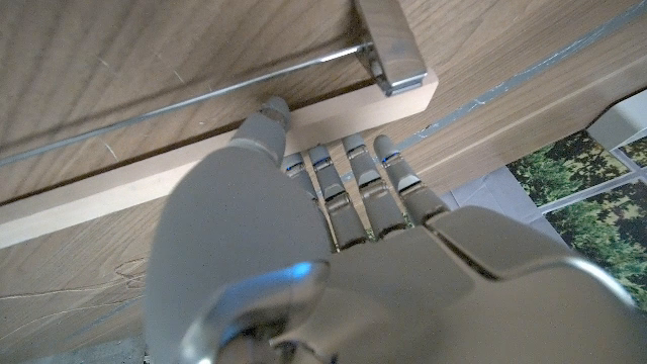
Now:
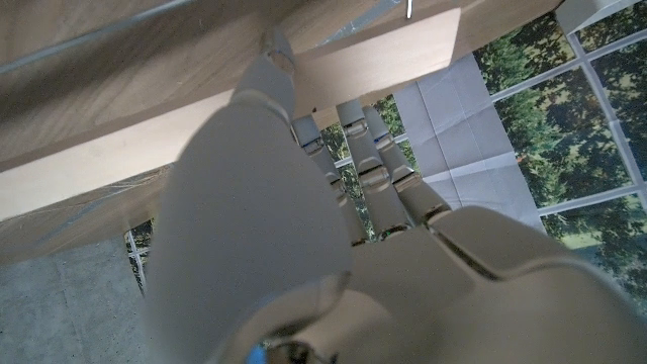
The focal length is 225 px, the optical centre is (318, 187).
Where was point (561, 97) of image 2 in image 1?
[630, 211]
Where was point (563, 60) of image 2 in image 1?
[615, 173]
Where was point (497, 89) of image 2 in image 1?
[544, 201]
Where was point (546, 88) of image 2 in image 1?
[605, 201]
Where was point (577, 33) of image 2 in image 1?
[622, 149]
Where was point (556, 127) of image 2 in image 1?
[638, 246]
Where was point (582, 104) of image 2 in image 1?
out of view
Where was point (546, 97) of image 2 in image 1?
[609, 211]
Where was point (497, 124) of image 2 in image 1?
[556, 238]
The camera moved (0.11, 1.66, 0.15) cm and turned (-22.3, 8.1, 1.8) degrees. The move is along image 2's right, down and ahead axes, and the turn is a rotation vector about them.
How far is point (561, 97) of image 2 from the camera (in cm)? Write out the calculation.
Match in image 1: (630, 211)
Lens distortion: small, but non-square pixels can throw off triangulation
Estimated depth ≈ 37.3 cm
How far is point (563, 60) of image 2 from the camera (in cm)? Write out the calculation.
Match in image 1: (615, 173)
Lens distortion: small, but non-square pixels can throw off triangulation
Estimated depth ≈ 37.2 cm
